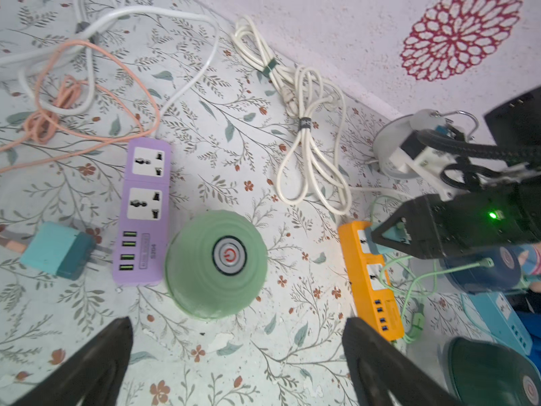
[INFO] depth at the spot at <272, 217>: 33.7 centimetres
[INFO] spatial distance the spot at <220, 57> to the spot at <429, 118>: 36.2 centimetres
[INFO] the spot at <498, 233> z distance from camera: 24.4 centimetres
